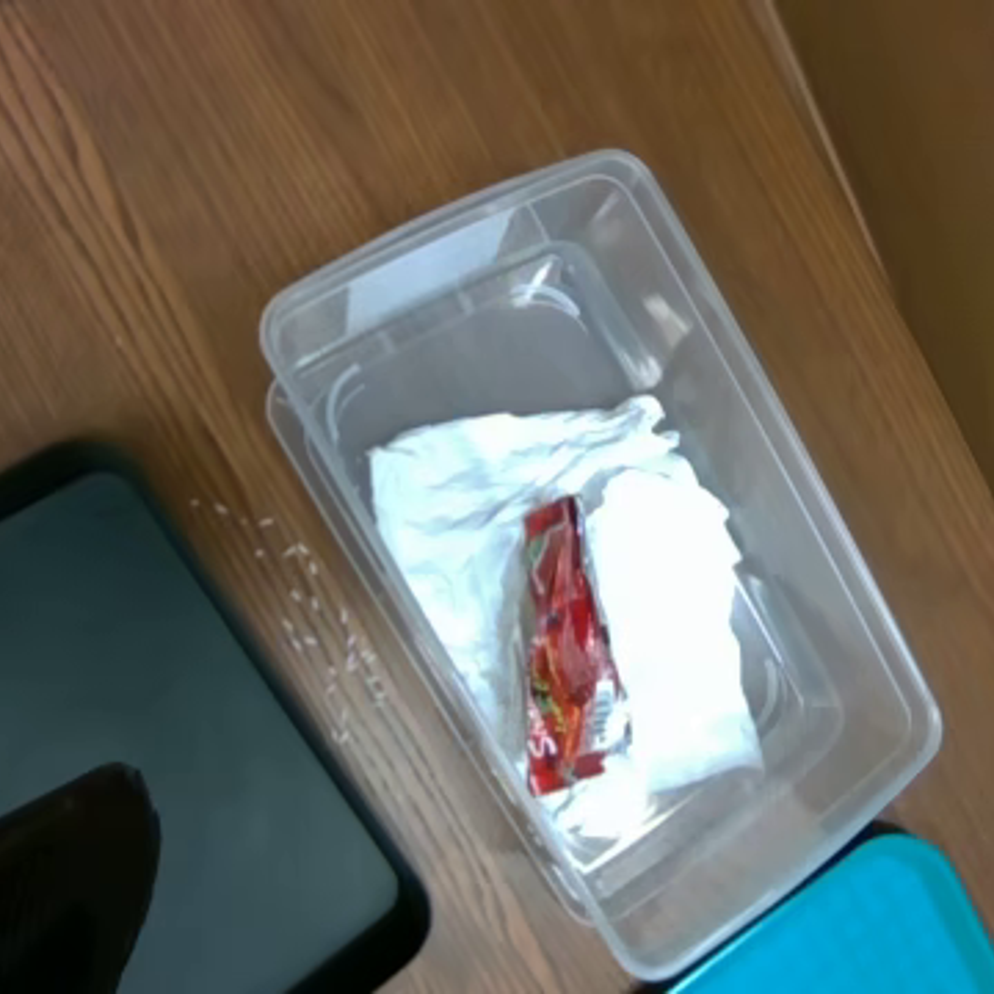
Question: What is the Euclidean distance from the gripper fingertips to the red wrapper at (575, 699) in m? A rough figure will do. Format: JSON
Answer: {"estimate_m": 0.32}

